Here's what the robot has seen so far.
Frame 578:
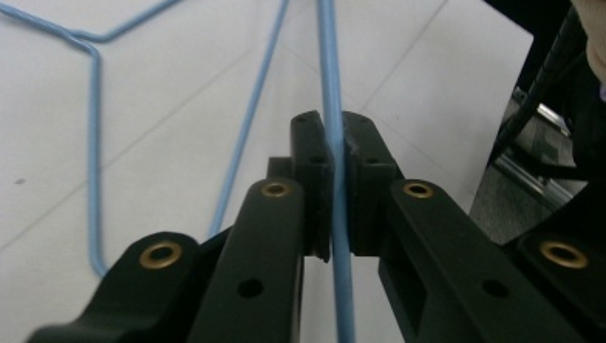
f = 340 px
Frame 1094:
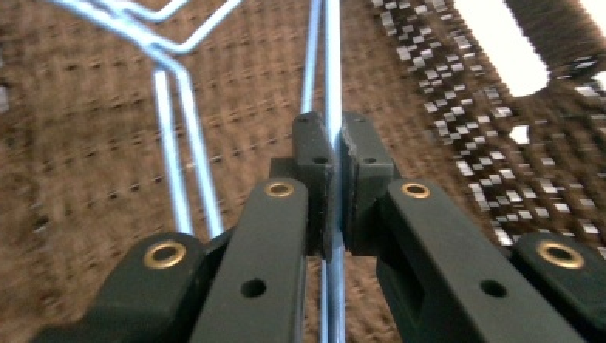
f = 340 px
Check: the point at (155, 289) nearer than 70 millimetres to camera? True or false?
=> true
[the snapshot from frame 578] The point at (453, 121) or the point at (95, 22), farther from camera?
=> the point at (453, 121)
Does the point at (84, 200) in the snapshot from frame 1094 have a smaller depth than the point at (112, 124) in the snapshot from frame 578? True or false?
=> true
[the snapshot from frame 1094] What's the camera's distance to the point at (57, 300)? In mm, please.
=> roughly 149 millimetres
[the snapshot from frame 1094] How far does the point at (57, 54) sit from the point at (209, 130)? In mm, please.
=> roughly 90 millimetres
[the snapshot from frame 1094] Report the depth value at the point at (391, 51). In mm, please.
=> roughly 261 millimetres
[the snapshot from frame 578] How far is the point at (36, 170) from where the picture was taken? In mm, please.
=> roughly 169 millimetres
